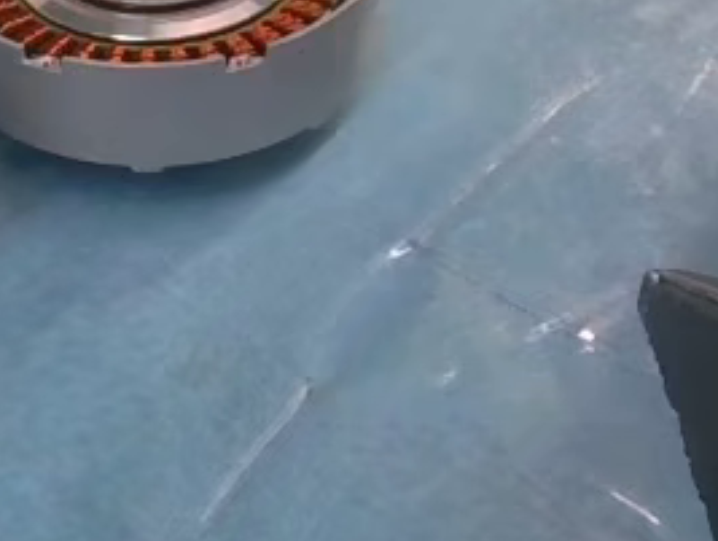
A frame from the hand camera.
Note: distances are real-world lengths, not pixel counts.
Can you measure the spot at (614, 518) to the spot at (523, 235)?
Around 0.058 m, point to point.
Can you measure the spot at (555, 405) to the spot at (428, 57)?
Around 0.093 m, point to point.
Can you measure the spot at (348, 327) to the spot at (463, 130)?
Around 0.058 m, point to point.
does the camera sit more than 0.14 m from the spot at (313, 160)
Yes.
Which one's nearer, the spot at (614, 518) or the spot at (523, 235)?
That's the spot at (614, 518).
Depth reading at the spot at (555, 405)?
About 0.183 m from the camera.
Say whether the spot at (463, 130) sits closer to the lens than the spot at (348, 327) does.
No.
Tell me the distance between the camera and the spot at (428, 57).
Its depth is about 0.243 m.
